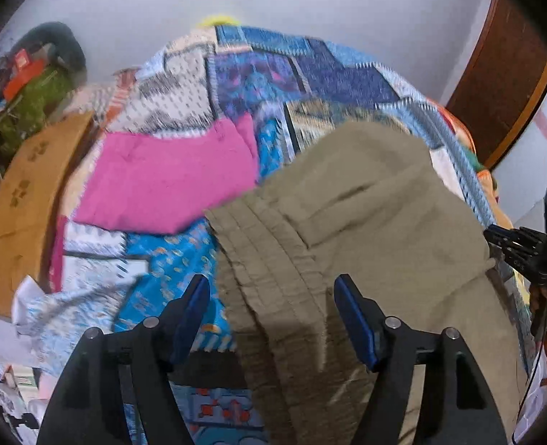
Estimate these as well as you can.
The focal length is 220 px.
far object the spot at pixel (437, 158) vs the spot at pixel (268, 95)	the spot at pixel (268, 95)
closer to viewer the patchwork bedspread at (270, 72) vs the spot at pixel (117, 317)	the spot at pixel (117, 317)
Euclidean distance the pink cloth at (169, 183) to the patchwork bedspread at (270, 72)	32.2 centimeters
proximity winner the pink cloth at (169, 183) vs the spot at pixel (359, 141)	the spot at pixel (359, 141)
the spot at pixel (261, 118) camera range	26.9 centimeters
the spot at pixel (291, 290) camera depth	12.7 centimeters
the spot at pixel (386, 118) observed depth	30.2 centimeters
